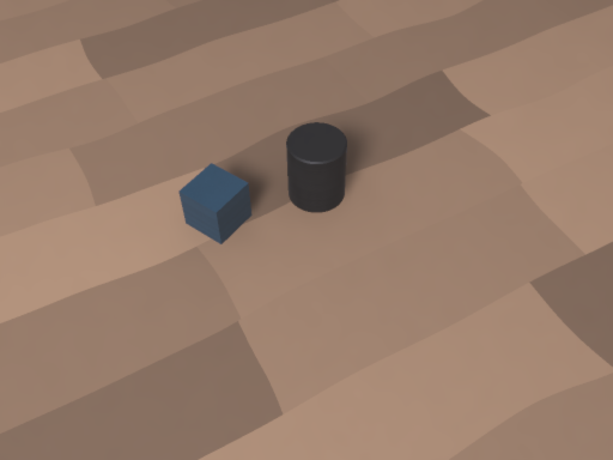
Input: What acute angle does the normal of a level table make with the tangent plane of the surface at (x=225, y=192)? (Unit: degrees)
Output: 89
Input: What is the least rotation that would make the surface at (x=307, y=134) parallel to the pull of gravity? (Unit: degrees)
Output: 90
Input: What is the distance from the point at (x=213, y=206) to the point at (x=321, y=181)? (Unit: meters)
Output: 0.059
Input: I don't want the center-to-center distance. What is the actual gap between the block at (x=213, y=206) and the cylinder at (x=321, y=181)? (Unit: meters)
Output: 0.024
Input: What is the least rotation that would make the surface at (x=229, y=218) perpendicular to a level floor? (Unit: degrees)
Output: 0
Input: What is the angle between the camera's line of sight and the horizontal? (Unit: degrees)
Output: 50
